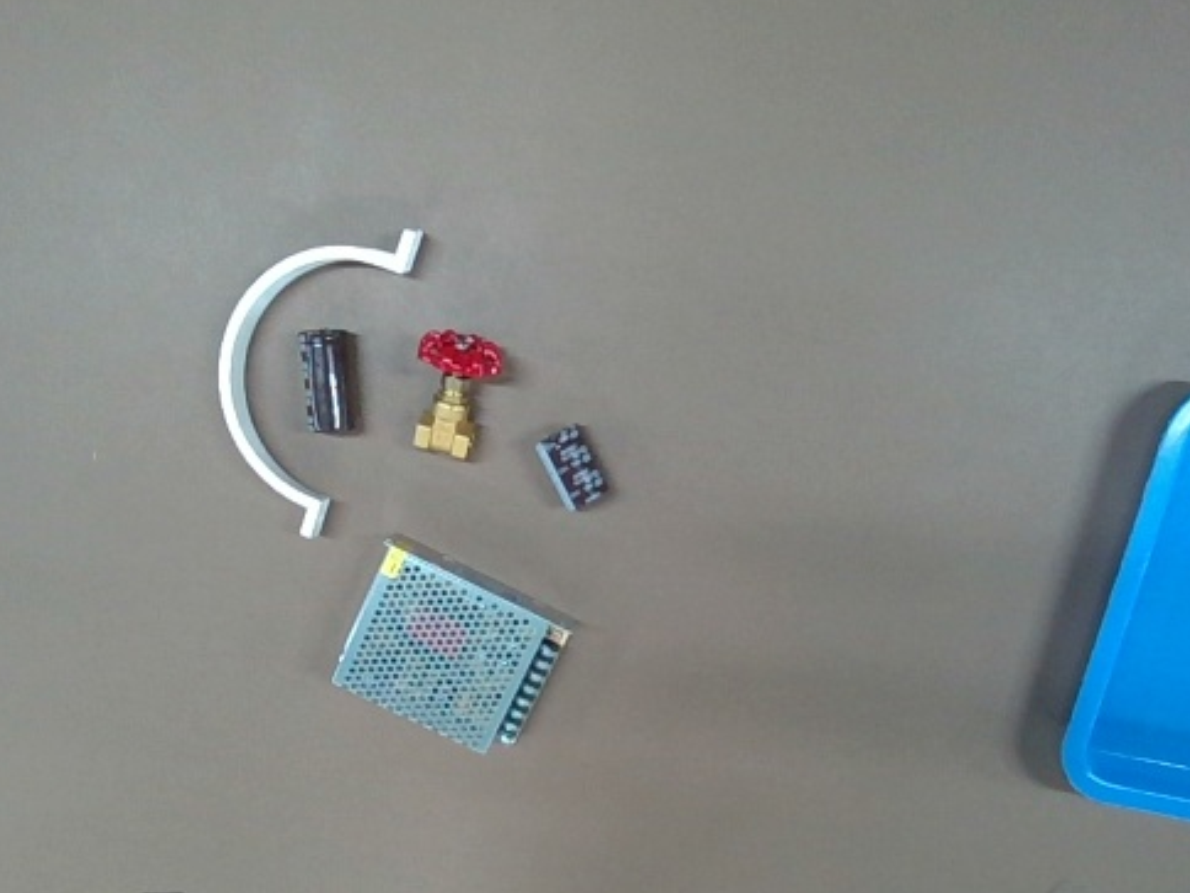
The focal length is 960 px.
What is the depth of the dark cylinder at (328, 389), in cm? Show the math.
True span ≈ 6.2 cm
Edges: (323, 331), (333, 434)
Apparent span = √((333 - 323)² + (434 - 331)²) = 103 px
Depth = focal length × true span / apparent span = 960 × 6.2 / 103 = 57.8 cm
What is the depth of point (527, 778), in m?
0.65
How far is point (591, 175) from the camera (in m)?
0.57
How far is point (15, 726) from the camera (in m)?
0.67
